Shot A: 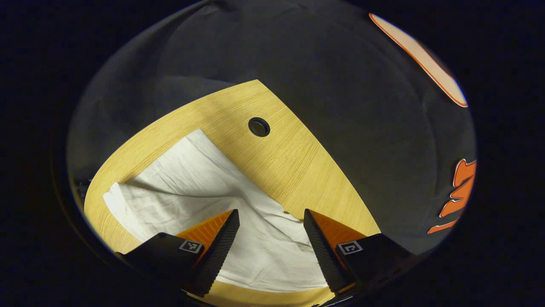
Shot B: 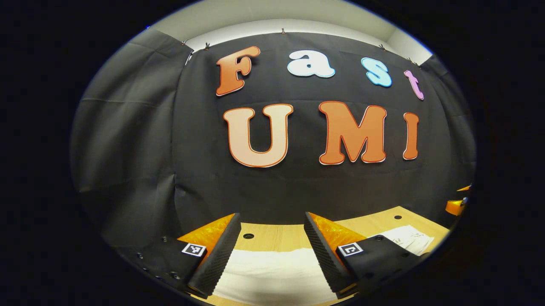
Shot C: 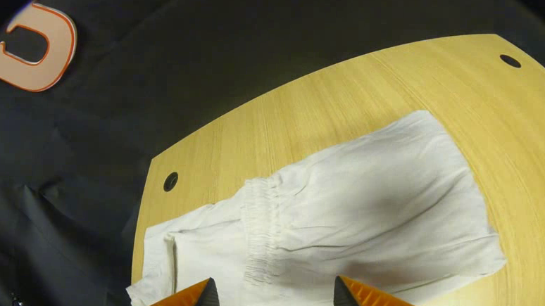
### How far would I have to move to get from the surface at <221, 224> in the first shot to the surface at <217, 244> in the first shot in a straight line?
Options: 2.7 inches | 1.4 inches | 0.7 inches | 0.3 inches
1.4 inches

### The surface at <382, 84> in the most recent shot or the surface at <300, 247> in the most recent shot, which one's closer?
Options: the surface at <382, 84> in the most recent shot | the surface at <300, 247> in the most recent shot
the surface at <300, 247> in the most recent shot

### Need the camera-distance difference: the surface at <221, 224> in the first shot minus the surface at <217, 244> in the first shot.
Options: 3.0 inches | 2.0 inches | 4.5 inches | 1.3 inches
1.3 inches

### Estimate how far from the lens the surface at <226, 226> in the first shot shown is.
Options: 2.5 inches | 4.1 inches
4.1 inches

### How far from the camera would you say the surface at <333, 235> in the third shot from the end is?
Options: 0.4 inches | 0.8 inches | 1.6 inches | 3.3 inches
3.3 inches

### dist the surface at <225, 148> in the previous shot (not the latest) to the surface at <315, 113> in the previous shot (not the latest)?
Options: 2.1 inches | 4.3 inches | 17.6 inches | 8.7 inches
17.6 inches

